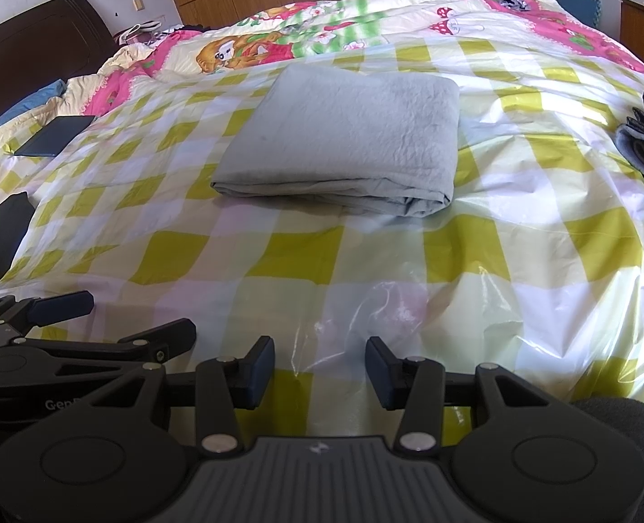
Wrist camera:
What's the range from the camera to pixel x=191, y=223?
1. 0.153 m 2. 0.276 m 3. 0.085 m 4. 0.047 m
2. 0.276 m
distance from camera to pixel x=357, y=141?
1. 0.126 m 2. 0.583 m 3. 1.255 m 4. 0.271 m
4. 0.271 m
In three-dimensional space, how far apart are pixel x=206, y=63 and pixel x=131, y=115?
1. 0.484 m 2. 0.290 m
2. 0.290 m
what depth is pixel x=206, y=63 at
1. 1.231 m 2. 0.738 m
2. 0.738 m
